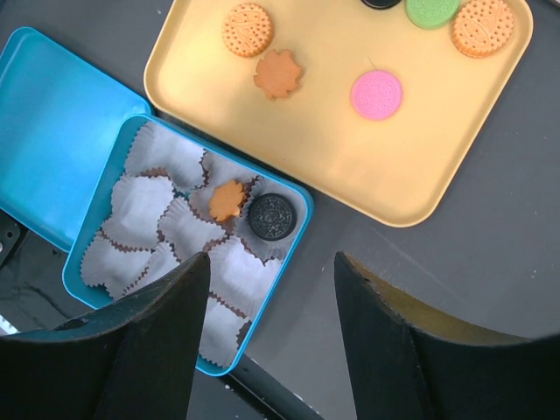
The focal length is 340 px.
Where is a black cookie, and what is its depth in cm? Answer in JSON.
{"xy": [271, 216], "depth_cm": 33.0}
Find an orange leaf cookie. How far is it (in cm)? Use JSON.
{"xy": [276, 76], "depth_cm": 31.9}
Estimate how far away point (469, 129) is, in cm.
30.5
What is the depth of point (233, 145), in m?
0.34
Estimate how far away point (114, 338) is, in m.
0.06
